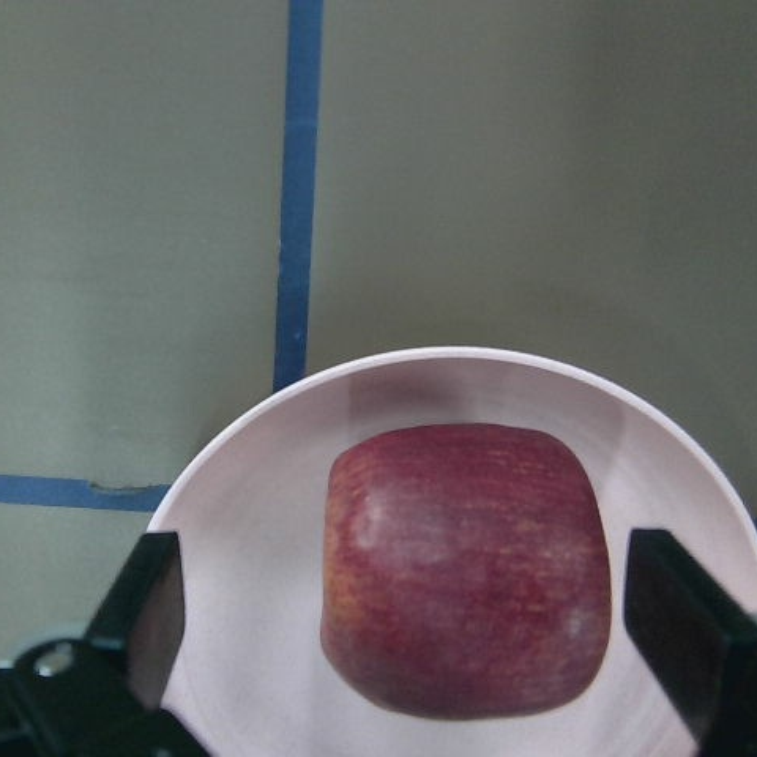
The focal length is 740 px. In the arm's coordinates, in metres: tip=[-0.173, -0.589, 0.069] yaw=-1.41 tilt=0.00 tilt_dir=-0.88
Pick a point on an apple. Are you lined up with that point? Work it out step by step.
Apple: at (467, 598)
Spot straight below the gripper: (400, 546)
Offset right in the image ≈ 0.015 m
Offset up in the image ≈ -0.010 m
Image right, in the arm's axes = (cos(yaw), sin(yaw)) = (cos(-1.41), sin(-1.41)) = (0.160, -0.987)
Image up, in the arm's axes = (-sin(yaw), cos(yaw)) = (0.987, 0.160)
Move = offset right × image right + offset up × image up = 0.015 × (0.160, -0.987) + (-0.010) × (0.987, 0.160) = (-0.007, -0.016) m
Goal = tip + move = (-0.173, -0.589) + (-0.007, -0.016) = (-0.180, -0.605) m
Length of the move = √((-0.007)² + (-0.016)²) = 0.017 m
Lined up (within 0.02 m)? 0.017 < 0.02, so yes
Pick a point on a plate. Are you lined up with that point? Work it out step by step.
Plate: at (253, 686)
Spot straight below the gripper: (400, 546)
Offset right in the image ≈ -0.046 m
Offset up in the image ≈ -0.082 m
Image right, in the arm's axes = (cos(yaw), sin(yaw)) = (cos(-1.41), sin(-1.41)) = (0.160, -0.987)
Image up, in the arm's axes = (-sin(yaw), cos(yaw)) = (0.987, 0.160)
Move = offset right × image right + offset up × image up = -0.046 × (0.160, -0.987) + (-0.082) × (0.987, 0.160) = (-0.088, 0.032) m
Goal = tip + move = (-0.173, -0.589) + (-0.088, 0.032) = (-0.261, -0.557) m
Length of the move = √((-0.088)² + 0.032²) = 0.094 m
Lined up (within 0.02 m)? 0.094 ≥ 0.02, so no
